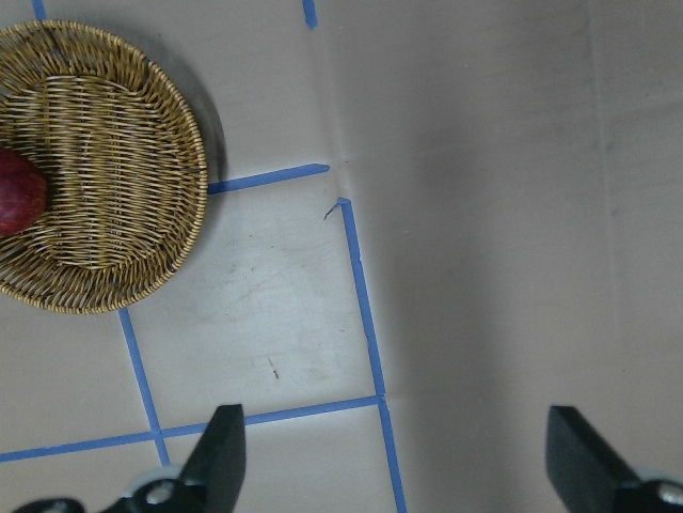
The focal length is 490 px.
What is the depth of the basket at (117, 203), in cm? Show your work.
True size ~ 24.2 cm
Edges: (104, 31), (104, 311)
Size in pixels = 311 - 31 = 280 px
Depth = focal length * true size / size in pixels = 490 * 24.2 / 280 = 42.4 cm
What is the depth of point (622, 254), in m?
0.461
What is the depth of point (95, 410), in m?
0.501
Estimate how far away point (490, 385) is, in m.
0.487
